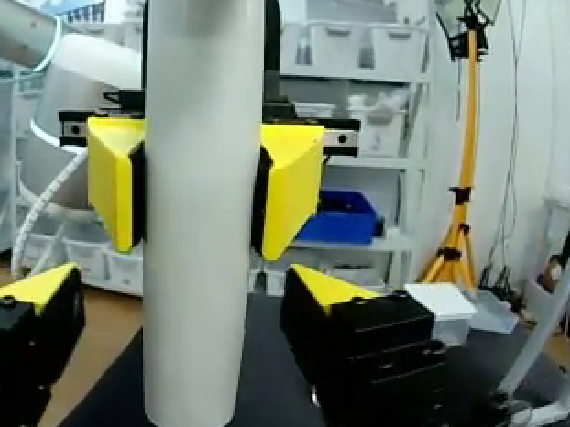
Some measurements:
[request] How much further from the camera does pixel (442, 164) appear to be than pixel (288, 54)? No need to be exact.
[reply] approximately 0.5 m
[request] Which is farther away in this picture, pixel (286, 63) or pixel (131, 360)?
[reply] pixel (286, 63)
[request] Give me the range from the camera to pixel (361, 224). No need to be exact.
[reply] approximately 1.9 m
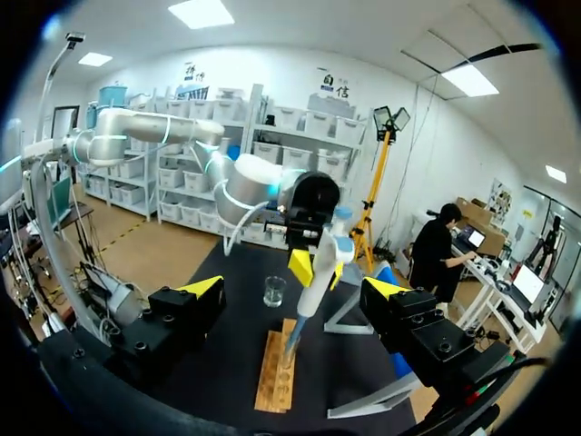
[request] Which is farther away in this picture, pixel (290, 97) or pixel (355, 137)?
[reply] pixel (290, 97)
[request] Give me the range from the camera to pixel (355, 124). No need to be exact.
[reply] approximately 1.7 m
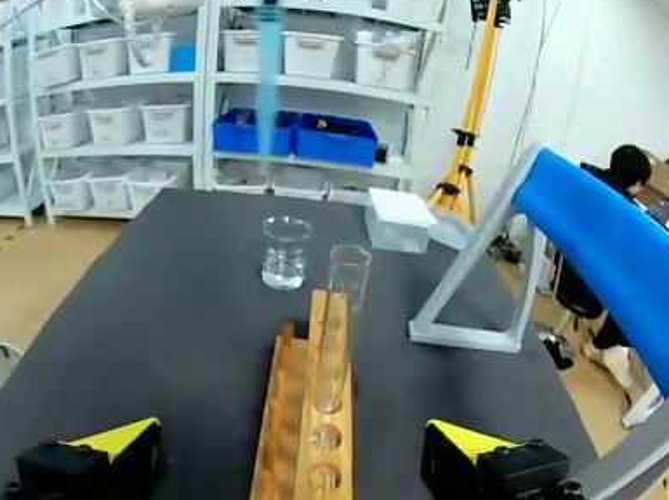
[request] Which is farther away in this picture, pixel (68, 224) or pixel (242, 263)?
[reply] pixel (68, 224)
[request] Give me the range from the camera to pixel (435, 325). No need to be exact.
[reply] approximately 0.5 m
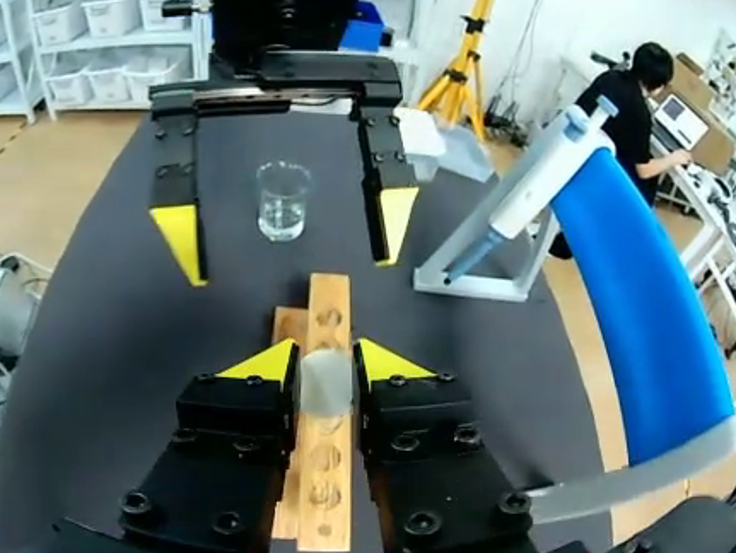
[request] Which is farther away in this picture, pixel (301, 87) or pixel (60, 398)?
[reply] pixel (60, 398)
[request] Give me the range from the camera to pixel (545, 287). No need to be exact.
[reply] approximately 0.5 m
